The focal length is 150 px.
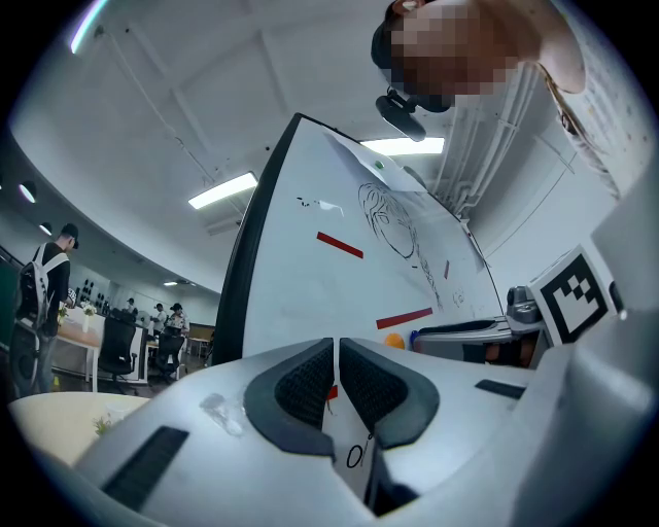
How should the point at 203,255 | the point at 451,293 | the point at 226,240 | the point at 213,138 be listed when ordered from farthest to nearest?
the point at 226,240 → the point at 203,255 → the point at 213,138 → the point at 451,293

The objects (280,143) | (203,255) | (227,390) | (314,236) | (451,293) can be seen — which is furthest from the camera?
(203,255)

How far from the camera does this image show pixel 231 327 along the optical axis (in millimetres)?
95

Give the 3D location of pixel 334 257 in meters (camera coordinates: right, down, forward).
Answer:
(0.002, -0.006, 0.170)

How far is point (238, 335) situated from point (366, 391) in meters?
0.092

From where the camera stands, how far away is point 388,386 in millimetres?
61

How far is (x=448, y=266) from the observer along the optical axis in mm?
334

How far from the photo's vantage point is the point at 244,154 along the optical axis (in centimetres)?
200.3

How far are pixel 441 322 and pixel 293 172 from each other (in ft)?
1.087

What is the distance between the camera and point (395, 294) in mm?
193

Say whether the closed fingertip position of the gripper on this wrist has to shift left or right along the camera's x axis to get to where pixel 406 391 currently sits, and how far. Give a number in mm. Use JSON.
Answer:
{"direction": "right", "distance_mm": 23}

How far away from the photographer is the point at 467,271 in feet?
1.381

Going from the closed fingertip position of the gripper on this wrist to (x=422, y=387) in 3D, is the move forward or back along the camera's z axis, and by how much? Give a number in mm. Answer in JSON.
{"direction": "back", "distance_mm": 62}

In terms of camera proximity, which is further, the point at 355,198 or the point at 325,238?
the point at 355,198

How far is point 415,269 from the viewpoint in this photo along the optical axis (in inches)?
9.61

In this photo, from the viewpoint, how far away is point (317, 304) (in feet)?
0.452

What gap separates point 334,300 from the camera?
0.147 metres

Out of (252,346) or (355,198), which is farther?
(355,198)

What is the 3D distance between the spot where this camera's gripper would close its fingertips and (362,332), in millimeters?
45

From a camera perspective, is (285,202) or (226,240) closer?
(285,202)

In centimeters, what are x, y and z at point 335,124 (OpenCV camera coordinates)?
(3.8, -194.7, 173.8)

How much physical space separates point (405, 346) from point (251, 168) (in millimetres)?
3068

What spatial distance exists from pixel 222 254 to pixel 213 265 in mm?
359

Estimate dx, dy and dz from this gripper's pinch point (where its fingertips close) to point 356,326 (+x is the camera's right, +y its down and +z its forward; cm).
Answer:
(1.6, 0.9, 3.6)

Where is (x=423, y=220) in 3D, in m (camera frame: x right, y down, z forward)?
(0.244, -0.115, 0.375)

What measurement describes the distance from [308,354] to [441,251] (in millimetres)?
401
